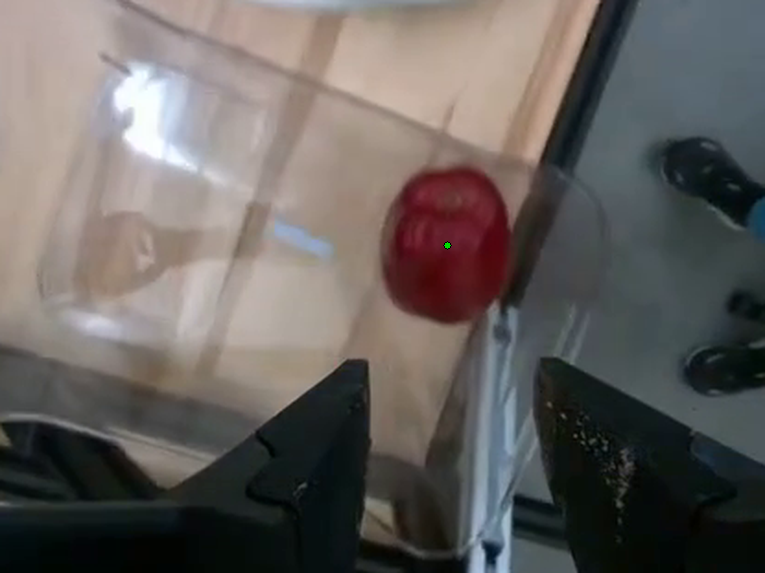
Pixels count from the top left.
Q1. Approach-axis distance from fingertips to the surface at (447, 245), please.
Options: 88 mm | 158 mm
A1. 158 mm

